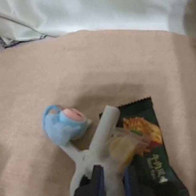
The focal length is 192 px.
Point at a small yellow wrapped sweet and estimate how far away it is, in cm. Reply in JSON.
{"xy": [123, 148], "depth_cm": 13.5}
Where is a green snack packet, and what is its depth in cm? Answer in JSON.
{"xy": [154, 159], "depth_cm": 13.8}
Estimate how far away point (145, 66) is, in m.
0.215
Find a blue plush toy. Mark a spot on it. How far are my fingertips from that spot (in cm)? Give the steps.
Where the fingertips would meet: at (115, 174), depth ≈ 12.9 cm
Blue plush toy: at (65, 128), depth ≈ 14.9 cm
Forward = object depth - fingertip depth = 14.9 - 12.9 = 2.0 cm
Right of the fingertips ≈ -4.0 cm
Down from the fingertips ≈ -3.1 cm
Distance = sqrt(forward^2 + right^2 + down^2) = sqrt(2.0^2 + (-4.0)^2 + (-3.1)^2) = 5.4 cm
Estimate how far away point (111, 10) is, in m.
0.267
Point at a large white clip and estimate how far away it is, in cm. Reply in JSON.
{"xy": [96, 147], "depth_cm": 14.0}
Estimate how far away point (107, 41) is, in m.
0.248
